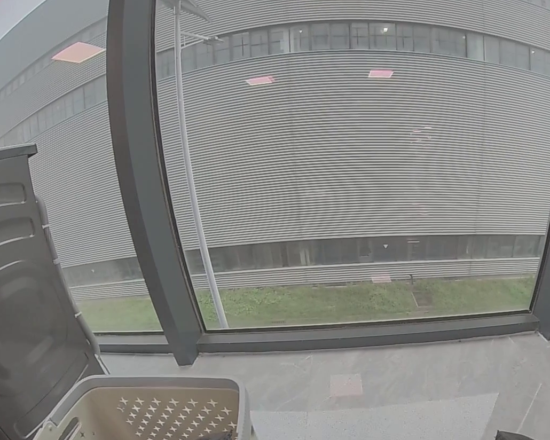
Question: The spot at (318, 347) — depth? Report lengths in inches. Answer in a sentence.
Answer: Measured from the camera, the spot at (318, 347) is 37 in away.

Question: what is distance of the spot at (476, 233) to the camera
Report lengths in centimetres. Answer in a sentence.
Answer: The estimated depth of the spot at (476, 233) from the camera is 83 cm.

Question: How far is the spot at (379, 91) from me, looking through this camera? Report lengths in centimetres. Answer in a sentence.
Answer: Along the camera's viewing axis, the spot at (379, 91) is 83 cm out.

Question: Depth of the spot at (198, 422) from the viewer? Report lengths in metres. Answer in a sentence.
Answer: The spot at (198, 422) appears at a camera distance of 0.44 m.

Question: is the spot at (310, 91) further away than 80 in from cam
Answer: No.

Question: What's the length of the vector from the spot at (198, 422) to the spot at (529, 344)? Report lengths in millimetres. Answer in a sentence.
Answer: Between the spot at (198, 422) and the spot at (529, 344), the distance is 1148 mm.

